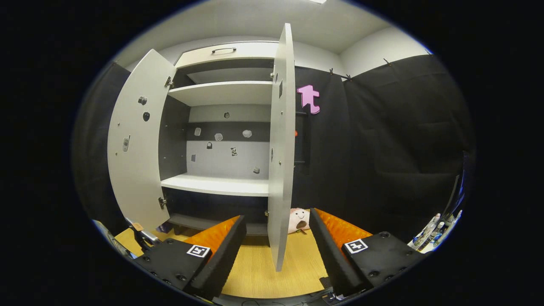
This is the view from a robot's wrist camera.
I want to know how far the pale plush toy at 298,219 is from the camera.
64.4 centimeters

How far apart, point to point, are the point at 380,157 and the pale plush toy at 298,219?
72.1 centimeters

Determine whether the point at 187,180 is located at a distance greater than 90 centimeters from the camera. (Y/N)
N

